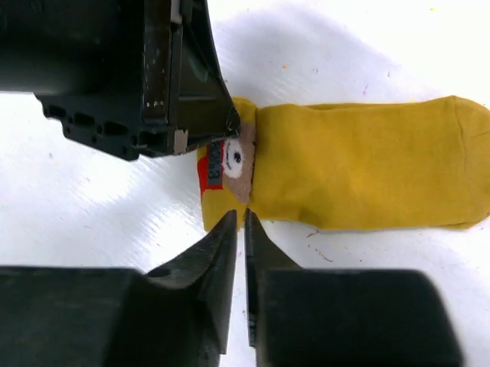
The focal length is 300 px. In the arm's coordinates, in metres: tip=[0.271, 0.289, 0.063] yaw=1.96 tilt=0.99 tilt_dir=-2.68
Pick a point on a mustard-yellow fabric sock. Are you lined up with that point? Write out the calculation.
Mustard-yellow fabric sock: at (349, 166)
Going straight down, the gripper lands at: (253, 218)
Gap right in the image ≈ 0.065 m
Gap up in the image ≈ 0.034 m
Image right, in the arm's axes = (cos(yaw), sin(yaw)) = (cos(1.96), sin(1.96)) = (-0.379, 0.925)
Image up, in the arm's axes = (-sin(yaw), cos(yaw)) = (-0.925, -0.379)
Move = gap right × image right + gap up × image up = 0.065 × (-0.379, 0.925) + 0.034 × (-0.925, -0.379) = (-0.056, 0.047) m
Goal = tip + move = (0.271, 0.289) + (-0.056, 0.047) = (0.215, 0.336) m
Length of the move = √((-0.056)² + 0.047²) = 0.073 m
Lined up (within 0.02 m)? 0.073 ≥ 0.02, so no
